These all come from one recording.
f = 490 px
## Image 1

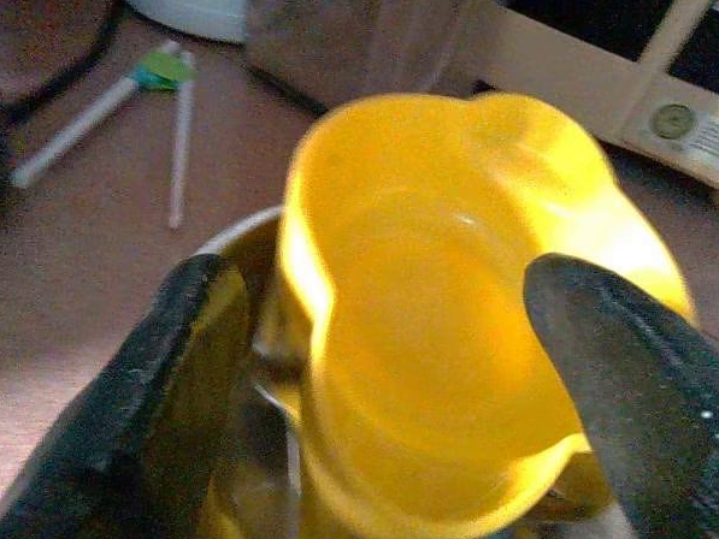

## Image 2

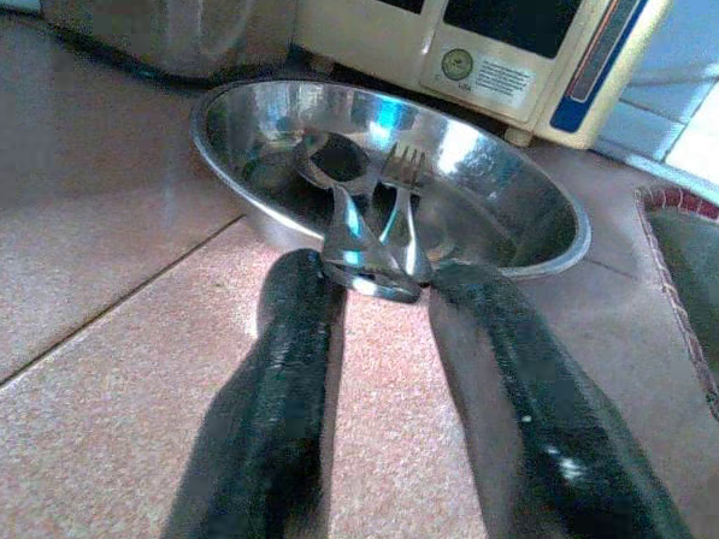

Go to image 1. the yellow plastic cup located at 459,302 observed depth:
14.6 cm
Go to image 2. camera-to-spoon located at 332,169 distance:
21.7 cm
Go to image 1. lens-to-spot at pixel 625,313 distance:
7.4 cm
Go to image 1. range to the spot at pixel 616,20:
24.6 cm
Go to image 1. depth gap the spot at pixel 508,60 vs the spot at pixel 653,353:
21.9 cm
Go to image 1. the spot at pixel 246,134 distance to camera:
23.7 cm
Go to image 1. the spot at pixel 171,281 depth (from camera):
8.3 cm
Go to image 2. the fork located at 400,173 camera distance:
23.7 cm
